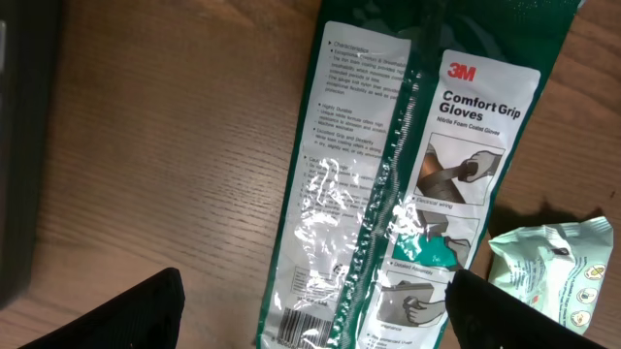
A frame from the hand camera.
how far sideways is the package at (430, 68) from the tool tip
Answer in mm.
right 67
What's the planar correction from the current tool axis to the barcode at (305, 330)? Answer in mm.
left 5, down 130
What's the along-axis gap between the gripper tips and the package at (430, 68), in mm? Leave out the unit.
115
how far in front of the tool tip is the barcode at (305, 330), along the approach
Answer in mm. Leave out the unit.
85
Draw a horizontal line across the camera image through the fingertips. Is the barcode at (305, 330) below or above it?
below
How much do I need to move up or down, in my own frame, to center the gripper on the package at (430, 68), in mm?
up 48
